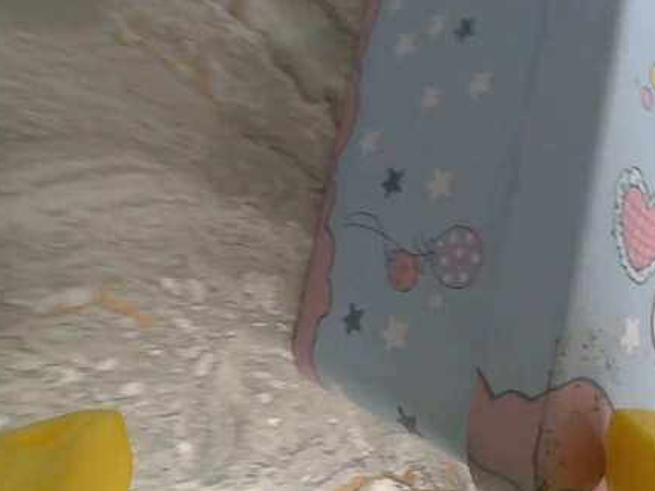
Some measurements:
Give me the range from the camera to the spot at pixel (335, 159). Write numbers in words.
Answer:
Six inches
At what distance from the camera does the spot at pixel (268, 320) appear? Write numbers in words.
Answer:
Six inches
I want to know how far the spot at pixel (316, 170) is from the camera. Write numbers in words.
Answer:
Six inches
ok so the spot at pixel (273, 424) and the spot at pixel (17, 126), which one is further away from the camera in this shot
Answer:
The spot at pixel (273, 424)
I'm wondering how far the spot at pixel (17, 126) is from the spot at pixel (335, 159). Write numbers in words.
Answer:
Three inches
